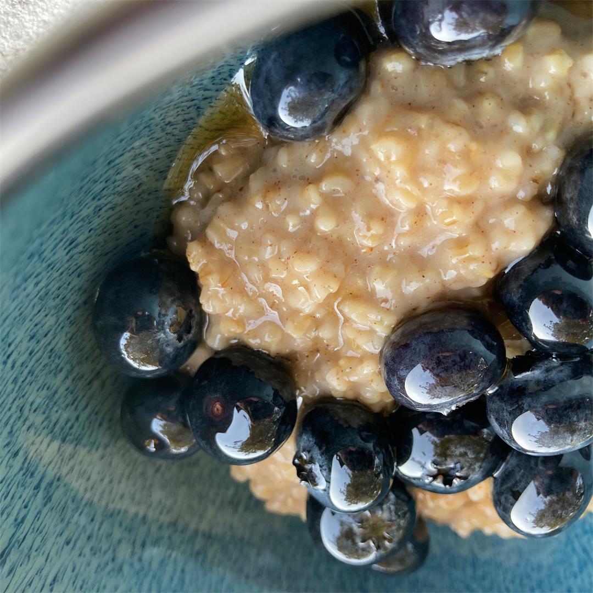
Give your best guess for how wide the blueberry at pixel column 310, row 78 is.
1.6 centimetres.
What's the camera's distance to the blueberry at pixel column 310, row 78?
11.4 centimetres.
